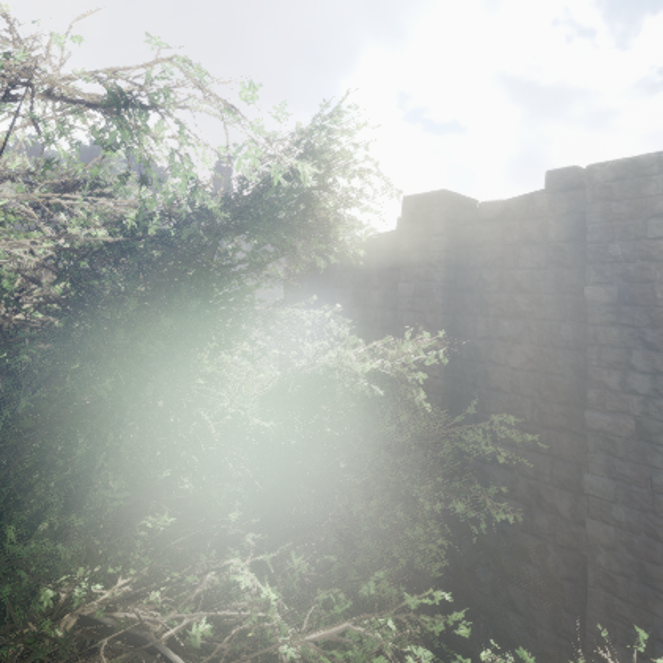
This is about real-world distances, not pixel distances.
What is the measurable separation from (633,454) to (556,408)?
1.51 meters

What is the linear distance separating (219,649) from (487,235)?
9.02 m

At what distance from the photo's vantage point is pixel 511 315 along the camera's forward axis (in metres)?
9.66

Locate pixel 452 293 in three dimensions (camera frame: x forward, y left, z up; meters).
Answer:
(10.68, -2.61, 0.86)

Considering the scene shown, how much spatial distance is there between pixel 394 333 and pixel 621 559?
613 cm

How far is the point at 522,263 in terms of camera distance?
9.48 m

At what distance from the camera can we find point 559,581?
29.3 feet

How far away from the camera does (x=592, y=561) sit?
8118 millimetres

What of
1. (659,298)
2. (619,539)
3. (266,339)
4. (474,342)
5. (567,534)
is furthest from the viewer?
(474,342)

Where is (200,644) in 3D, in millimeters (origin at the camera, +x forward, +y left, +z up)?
(2833, 669, -1593)

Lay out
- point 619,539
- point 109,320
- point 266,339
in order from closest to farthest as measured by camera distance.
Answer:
1. point 109,320
2. point 266,339
3. point 619,539

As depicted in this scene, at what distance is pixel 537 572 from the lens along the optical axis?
9.24 metres

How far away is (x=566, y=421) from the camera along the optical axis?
8.83 meters

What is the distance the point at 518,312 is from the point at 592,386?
2.00 meters

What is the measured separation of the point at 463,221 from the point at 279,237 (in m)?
7.26

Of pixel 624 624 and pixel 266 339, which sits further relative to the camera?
pixel 624 624

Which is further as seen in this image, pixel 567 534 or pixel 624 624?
pixel 567 534

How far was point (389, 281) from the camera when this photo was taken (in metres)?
12.3

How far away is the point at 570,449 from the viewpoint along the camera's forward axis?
8.77 meters

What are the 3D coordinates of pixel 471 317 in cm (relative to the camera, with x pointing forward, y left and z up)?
(1038, -291, 35)

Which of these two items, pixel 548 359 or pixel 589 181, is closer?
pixel 589 181

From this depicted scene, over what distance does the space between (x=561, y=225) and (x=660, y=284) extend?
210 centimetres

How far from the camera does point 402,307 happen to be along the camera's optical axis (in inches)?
448
